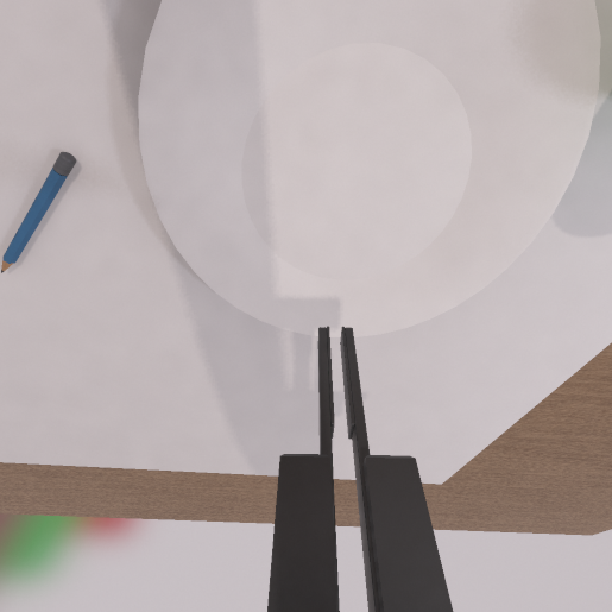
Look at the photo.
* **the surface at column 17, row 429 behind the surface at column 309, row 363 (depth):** 4.2 in.
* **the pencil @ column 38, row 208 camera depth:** 7.7 in.
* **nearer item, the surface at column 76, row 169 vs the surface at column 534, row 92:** The surface at column 534, row 92.
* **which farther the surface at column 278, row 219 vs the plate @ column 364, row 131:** The surface at column 278, row 219.
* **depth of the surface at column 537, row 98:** 5.9 in.
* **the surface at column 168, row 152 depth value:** 6.5 in.
